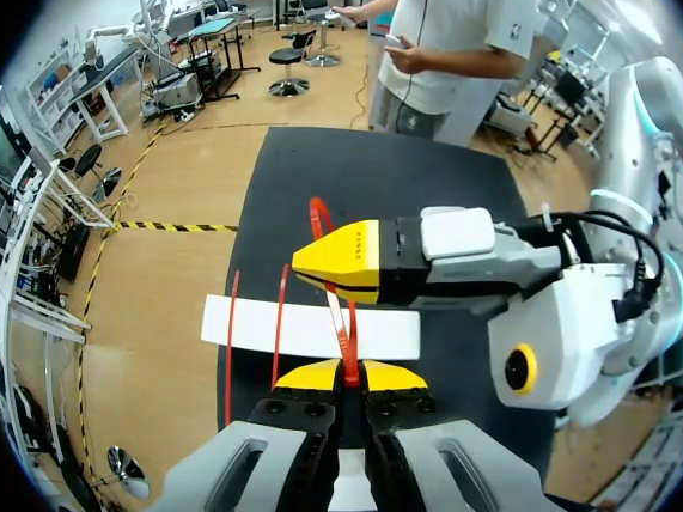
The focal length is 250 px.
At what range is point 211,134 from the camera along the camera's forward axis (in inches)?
63.93

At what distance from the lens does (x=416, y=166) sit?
1.823 feet

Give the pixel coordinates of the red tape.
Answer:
(339, 328)

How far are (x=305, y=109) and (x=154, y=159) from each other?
4.265ft

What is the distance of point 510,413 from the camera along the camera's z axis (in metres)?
0.342

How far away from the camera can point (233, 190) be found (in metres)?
1.415

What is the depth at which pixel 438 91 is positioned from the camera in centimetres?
59.0

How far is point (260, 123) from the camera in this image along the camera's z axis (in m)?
1.680

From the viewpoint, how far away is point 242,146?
61.89 inches

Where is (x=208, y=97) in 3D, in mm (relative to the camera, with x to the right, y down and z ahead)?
(-1253, -1452, 1773)

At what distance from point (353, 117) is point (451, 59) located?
1.494m

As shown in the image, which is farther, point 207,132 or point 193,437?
point 207,132

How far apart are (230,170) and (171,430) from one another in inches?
62.58

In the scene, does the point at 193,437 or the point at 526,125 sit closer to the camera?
the point at 193,437

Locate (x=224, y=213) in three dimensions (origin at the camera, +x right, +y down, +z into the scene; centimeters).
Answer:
(-68.3, -24.3, 135.0)

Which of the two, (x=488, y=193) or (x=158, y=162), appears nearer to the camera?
(x=488, y=193)

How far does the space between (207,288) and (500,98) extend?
2631 mm

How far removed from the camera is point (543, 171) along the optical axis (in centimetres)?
180.5
